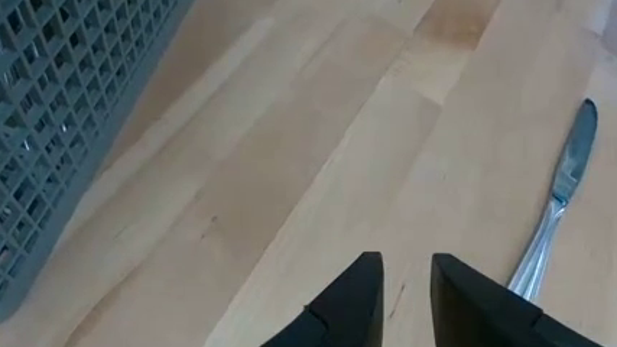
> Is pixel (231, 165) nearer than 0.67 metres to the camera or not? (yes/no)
yes
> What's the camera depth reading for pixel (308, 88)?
The camera is 0.307 metres from pixel (308, 88).
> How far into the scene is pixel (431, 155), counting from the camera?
I'd say 0.298 metres.
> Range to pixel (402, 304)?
I'd say 0.246 metres.
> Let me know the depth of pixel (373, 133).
That's 0.298 metres.
